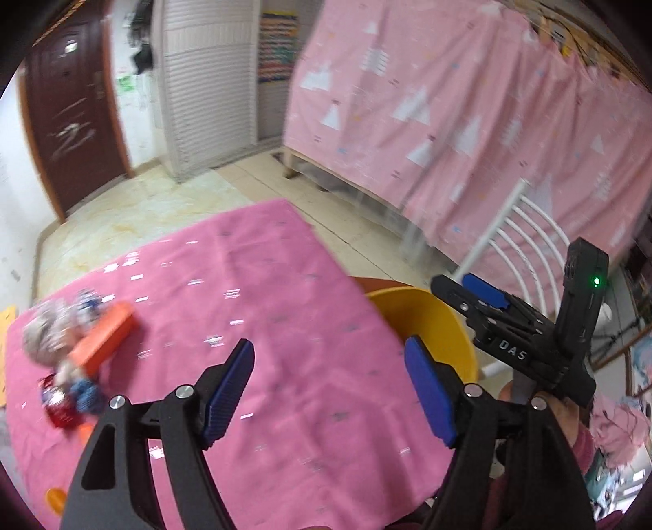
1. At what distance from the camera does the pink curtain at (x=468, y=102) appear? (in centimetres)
77.2 centimetres
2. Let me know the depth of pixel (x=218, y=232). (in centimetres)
30.5 centimetres
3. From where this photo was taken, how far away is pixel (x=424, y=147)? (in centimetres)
100.4 centimetres
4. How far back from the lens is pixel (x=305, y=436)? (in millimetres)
178 millimetres
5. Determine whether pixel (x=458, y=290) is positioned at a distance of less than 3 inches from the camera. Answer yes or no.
No
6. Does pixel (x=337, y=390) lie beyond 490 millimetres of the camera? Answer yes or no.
No
